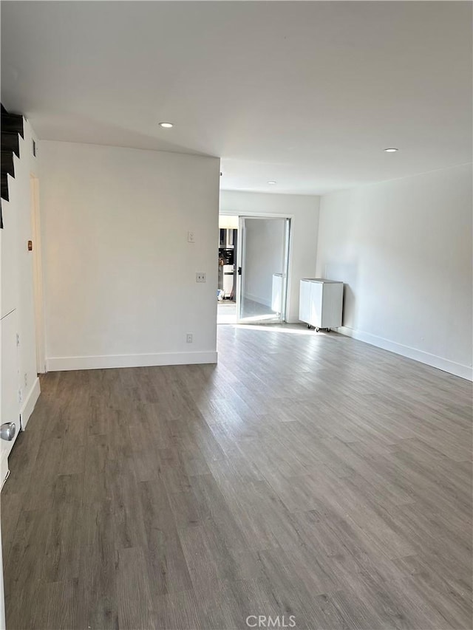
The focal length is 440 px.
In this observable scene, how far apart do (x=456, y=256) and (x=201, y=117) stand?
3.36 meters

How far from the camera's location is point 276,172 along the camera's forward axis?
18.9ft

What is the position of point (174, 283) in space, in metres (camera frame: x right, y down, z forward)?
(-0.71, -0.37, 5.03)

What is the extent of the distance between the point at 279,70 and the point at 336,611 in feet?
8.82

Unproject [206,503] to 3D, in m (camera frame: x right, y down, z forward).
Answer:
(-0.17, 1.05, 2.42)

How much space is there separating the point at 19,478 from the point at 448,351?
15.2 ft

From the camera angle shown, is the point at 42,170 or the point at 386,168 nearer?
the point at 42,170

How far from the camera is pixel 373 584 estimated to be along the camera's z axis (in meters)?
1.87

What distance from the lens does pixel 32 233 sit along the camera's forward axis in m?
4.36

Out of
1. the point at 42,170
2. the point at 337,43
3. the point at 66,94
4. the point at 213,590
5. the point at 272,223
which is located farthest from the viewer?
the point at 272,223

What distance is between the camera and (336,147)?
168 inches

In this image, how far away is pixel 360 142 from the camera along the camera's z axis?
4043 millimetres

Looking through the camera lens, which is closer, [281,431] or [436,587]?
[436,587]

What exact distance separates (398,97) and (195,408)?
2.84m

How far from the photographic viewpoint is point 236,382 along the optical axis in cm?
459

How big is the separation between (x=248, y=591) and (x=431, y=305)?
14.7ft

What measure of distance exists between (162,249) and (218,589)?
3.73 meters

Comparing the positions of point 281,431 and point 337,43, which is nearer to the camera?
point 337,43

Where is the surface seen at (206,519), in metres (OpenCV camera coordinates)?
(-0.16, 1.07, 2.28)

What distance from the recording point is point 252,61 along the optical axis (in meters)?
2.38

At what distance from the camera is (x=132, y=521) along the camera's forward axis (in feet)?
7.35

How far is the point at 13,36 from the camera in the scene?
2.19 meters

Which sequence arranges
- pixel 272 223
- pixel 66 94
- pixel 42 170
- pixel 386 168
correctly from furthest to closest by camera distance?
pixel 272 223, pixel 386 168, pixel 42 170, pixel 66 94
